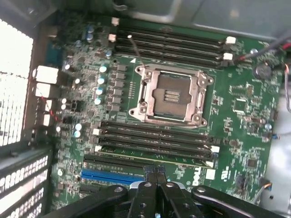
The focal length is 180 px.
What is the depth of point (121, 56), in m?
0.23
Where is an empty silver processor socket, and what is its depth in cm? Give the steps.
Pixel: (171, 93)
Endpoints: (139, 92), (204, 101)
Apparent span = √((204 − 139)² + (101 − 92)²) = 66 px
True span ≈ 8.4 cm
Depth = focal length × true span / apparent span = 180 × 8.4 / 66 = 22.9 cm
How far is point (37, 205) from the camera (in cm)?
21.4
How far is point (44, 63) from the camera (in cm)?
21.2
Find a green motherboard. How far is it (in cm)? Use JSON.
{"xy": [248, 109], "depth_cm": 23.5}
